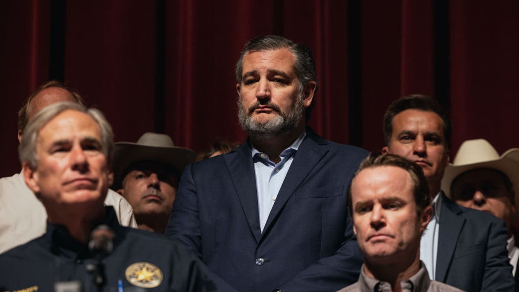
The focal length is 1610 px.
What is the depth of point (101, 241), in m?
3.441
